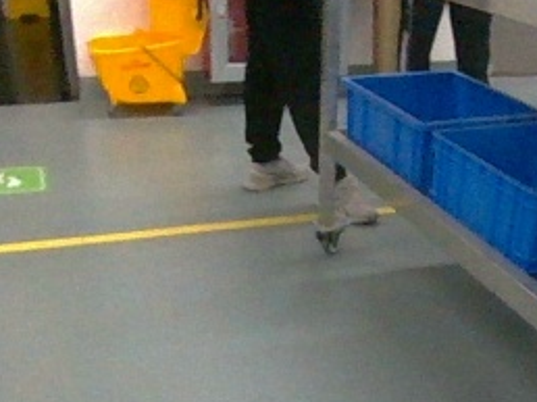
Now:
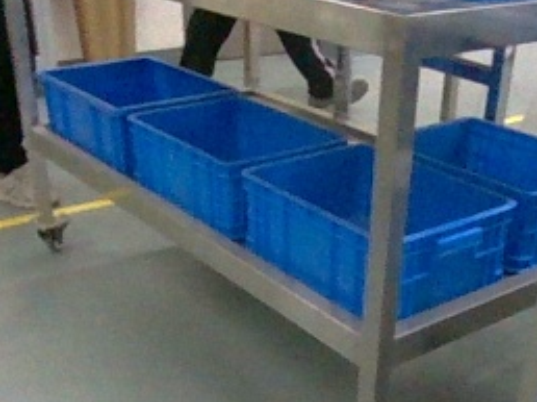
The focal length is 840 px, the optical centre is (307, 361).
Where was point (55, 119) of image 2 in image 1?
[353, 126]
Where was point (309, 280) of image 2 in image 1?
out of view
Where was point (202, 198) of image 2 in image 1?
[501, 226]
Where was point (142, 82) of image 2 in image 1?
[444, 97]
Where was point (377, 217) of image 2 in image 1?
out of view
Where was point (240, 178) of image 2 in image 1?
out of view
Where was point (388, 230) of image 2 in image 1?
out of view
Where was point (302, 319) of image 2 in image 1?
out of view
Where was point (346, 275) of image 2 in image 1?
out of view
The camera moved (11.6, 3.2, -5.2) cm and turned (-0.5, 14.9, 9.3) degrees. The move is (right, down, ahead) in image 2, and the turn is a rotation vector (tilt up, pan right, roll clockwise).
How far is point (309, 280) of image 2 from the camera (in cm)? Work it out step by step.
Match in image 1: out of view, so can't triangulate
Depth by eye ≈ 154.0 cm
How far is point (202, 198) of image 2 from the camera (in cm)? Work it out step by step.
Match in image 1: (501, 226)
Lens distortion: small
Without the rotation = (501, 226) rotated by (0.5, -14.9, -9.3) degrees = (256, 210)
Shift in x = 256 - 202 = 54 px
Pixels from centre = 256 - 307 = -51 px
Depth = (focal length · move right - pixels from centre · move ahead) / shift = (840 · 11.6 - (-51) · (-5.2)) / 54 = (9744 - 265.2) / 54 = 9478.8 / 54 = 175.5 cm
